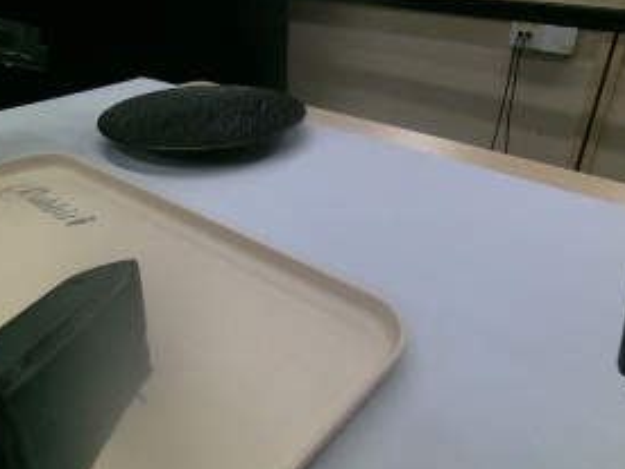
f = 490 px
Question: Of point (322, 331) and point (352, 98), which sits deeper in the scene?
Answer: Point (352, 98).

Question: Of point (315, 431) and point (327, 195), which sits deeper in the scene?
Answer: Point (327, 195).

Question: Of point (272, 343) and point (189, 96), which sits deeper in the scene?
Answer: Point (189, 96).

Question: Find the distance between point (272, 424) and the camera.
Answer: 211 millimeters.

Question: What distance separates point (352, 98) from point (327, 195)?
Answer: 1503 millimeters.

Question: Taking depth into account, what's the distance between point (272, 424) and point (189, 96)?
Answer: 458 millimeters.

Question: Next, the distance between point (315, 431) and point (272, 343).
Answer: 58 millimeters.

